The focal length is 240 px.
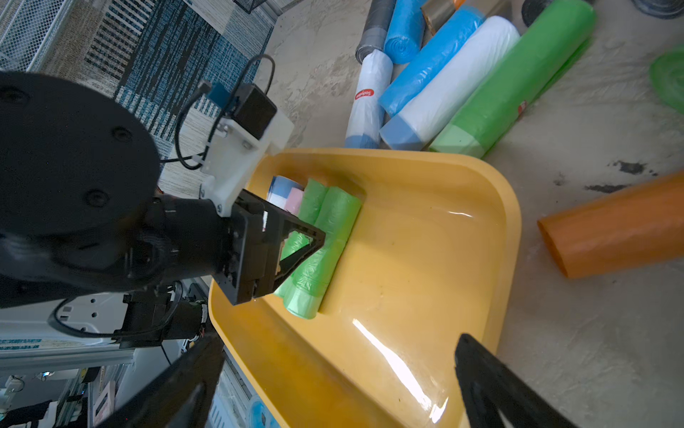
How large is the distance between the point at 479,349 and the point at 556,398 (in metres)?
0.151

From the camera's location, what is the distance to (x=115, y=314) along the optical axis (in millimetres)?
356

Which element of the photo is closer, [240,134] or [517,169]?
[240,134]

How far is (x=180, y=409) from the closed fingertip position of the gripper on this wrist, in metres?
0.054

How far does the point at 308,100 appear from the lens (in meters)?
0.482

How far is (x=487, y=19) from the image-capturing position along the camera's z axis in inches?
9.25

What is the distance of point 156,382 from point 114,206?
0.058m

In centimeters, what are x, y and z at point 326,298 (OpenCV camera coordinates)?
(-1.4, 10.3, 31.0)

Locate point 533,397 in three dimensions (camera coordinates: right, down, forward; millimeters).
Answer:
(54, 47, 65)

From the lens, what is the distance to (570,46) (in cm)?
19.9

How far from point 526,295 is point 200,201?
0.864 ft

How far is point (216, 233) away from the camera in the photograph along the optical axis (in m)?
0.174

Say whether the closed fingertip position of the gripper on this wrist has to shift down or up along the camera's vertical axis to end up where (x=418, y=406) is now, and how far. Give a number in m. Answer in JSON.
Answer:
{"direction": "down", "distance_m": 0.111}

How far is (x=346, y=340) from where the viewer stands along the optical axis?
27.6 cm

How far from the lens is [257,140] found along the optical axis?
7.15 inches

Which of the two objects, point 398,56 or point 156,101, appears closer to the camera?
point 398,56

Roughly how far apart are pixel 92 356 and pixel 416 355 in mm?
835

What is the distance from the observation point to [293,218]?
20.4 centimetres

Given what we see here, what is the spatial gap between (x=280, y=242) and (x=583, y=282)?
0.225 metres

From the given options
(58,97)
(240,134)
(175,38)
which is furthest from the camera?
(175,38)

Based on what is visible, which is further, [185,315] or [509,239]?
[185,315]

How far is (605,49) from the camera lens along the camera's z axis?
0.203 m

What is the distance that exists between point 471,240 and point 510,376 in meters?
0.170

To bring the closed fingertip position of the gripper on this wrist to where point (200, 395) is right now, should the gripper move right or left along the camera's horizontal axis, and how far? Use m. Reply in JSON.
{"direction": "left", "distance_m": 0.048}

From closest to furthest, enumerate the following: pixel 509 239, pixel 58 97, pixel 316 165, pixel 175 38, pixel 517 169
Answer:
pixel 58 97 → pixel 509 239 → pixel 517 169 → pixel 316 165 → pixel 175 38

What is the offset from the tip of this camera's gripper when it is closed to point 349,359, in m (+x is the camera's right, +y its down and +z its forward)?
(0.013, 0.101, 0.172)

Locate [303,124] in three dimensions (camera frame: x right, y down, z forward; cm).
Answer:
(-6.6, -16.0, 46.8)
